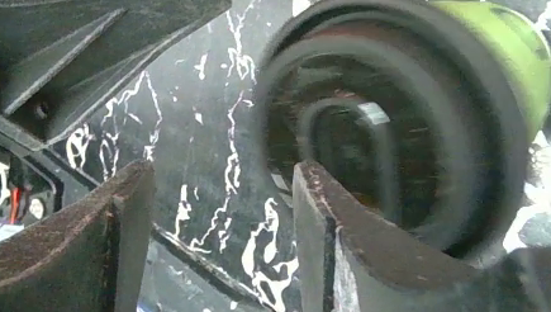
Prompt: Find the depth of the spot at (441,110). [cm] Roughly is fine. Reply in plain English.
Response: About 14cm from the camera.

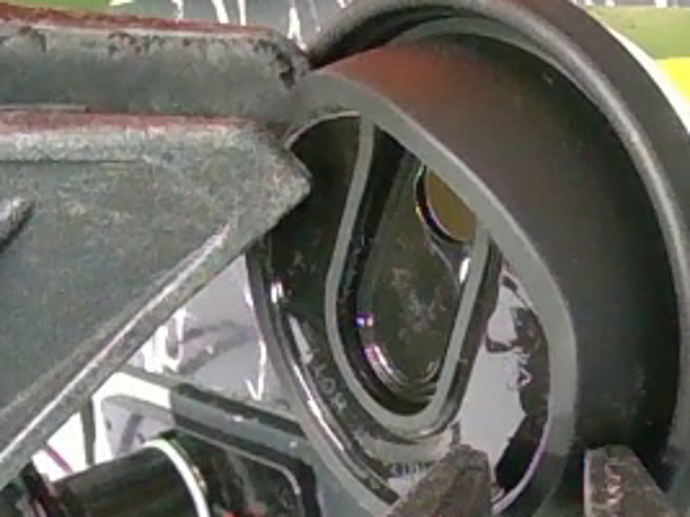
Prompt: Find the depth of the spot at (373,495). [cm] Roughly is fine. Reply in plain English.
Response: About 17cm from the camera.

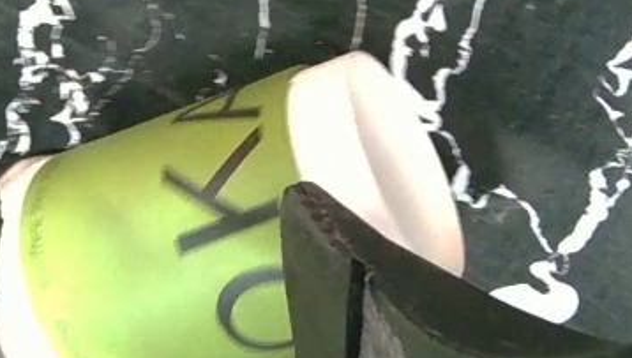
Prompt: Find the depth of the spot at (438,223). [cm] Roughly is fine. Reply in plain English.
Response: About 20cm from the camera.

